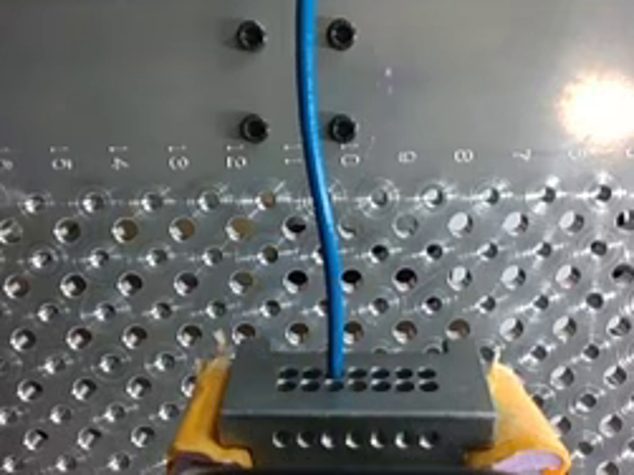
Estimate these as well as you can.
From where this photo was taken, how far away is the surface at 632,397? Use centimetres. Format: JSON Answer: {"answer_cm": 29}
The connector at 359,402 further away than the surface at 380,168? Format: JSON Answer: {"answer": false}
Measure how far the surface at 157,344 and the connector at 359,402 are from each other. Use centimetres. Format: JSON Answer: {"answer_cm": 19}
Depth to the surface at 157,344, please. Use centimetres. Format: JSON Answer: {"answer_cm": 28}
distance the surface at 238,175 and the surface at 170,84
Use centimetres. Format: JSON Answer: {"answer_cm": 4}
Say the depth of the surface at 238,175. Use centimetres. Format: JSON Answer: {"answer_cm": 27}
